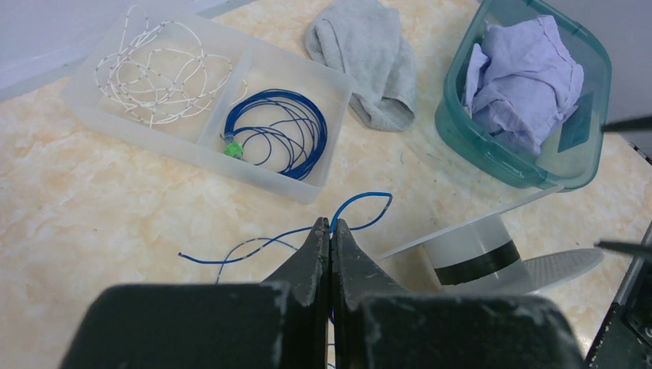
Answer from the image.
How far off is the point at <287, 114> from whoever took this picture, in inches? 17.9 in.
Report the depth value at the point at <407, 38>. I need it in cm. 58.3 cm.
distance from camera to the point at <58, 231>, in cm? 33.8 cm.
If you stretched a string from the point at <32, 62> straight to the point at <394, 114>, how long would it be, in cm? 46.6 cm.
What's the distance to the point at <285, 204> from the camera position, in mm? 411 mm.
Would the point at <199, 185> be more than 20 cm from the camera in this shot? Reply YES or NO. YES.
